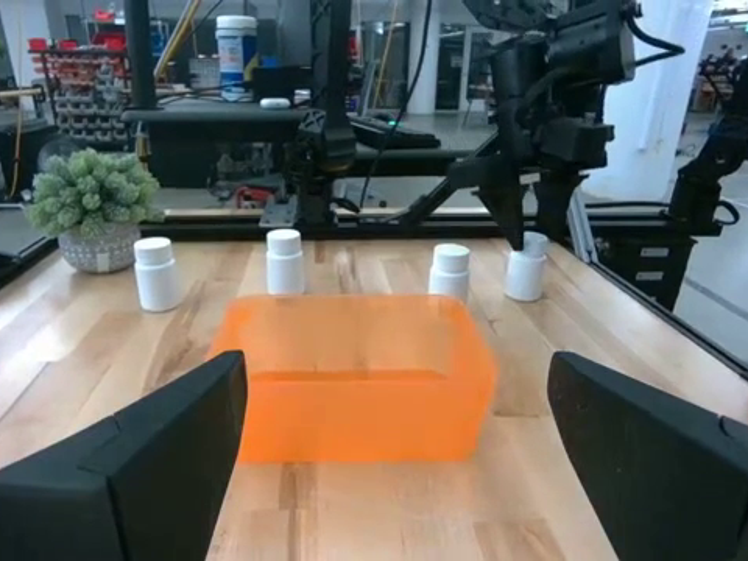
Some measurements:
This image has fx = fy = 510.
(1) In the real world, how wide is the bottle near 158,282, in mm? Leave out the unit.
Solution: 44
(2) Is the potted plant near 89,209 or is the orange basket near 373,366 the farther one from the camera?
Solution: potted plant
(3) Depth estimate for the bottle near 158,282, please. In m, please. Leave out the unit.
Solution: 0.545
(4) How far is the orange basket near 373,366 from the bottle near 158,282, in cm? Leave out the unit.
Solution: 25.9
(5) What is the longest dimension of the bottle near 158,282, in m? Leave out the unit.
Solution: 0.082
